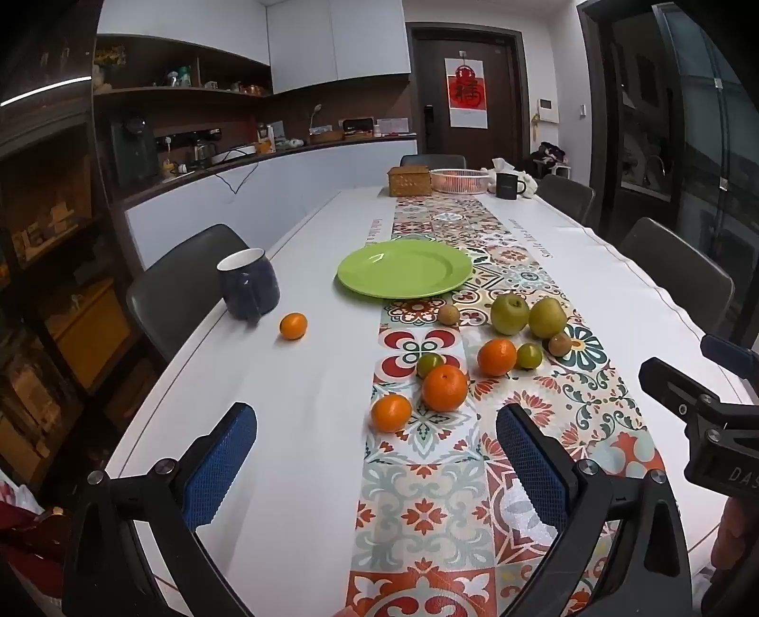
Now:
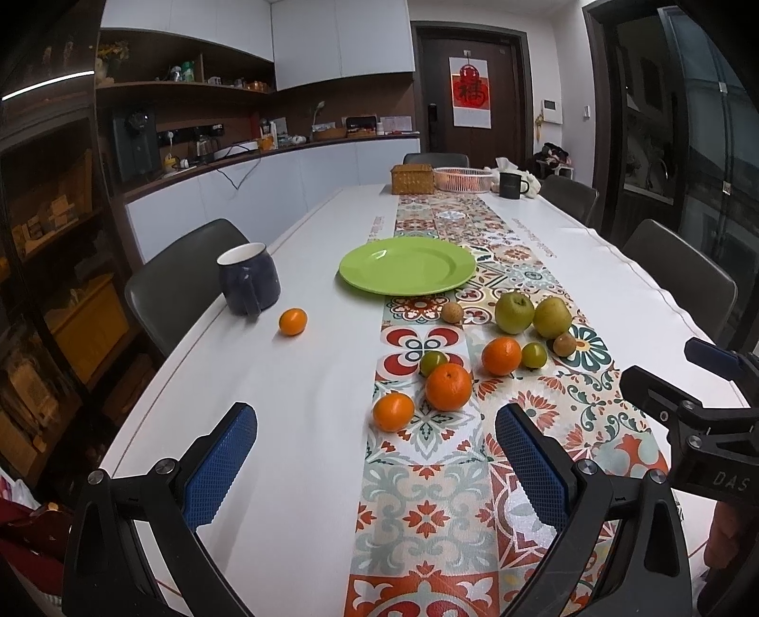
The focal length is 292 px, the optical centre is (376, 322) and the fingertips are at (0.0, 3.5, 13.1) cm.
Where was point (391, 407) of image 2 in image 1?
[389, 408]
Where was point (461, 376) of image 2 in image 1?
[457, 377]
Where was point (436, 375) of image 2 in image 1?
[432, 377]
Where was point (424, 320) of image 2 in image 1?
[421, 322]
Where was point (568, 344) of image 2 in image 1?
[563, 344]
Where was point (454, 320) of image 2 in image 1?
[450, 322]
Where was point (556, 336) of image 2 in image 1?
[551, 336]
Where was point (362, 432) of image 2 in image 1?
[361, 432]
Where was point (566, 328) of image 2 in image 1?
[561, 328]
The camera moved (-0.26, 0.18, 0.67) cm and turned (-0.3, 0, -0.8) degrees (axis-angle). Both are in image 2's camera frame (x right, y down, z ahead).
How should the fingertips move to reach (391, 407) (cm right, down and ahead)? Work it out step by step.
In image 1: (389, 408)
Lens distortion: small
Without the rotation = (389, 408) rotated by (0.3, 0, 0.8) degrees = (388, 407)
Parallax in x = 388 - 391 = -3 px, too small to triangulate
Estimated depth ≈ 22.6 cm
Right of the camera ≈ 1.2 cm
Down from the camera ≈ 6.8 cm
Offset = (right, down, depth) - fingertips = (1.2, 6.8, 22.6) - (0.0, 3.5, 13.1) = (1.2, 3.3, 9.5) cm
Between the fingers? no
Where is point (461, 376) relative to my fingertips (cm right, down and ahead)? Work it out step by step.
In image 1: (457, 377)
Lens distortion: small
Without the rotation = (457, 377) rotated by (0.3, 0, 0.8) degrees = (456, 377)
Parallax in x = 456 - 461 = -5 px, too small to triangulate
Estimated depth ≈ 23.7 cm
Right of the camera ≈ 7.2 cm
Down from the camera ≈ 4.5 cm
Offset = (right, down, depth) - fingertips = (7.2, 4.5, 23.7) - (0.0, 3.5, 13.1) = (7.2, 1.0, 10.6) cm
Between the fingers? no
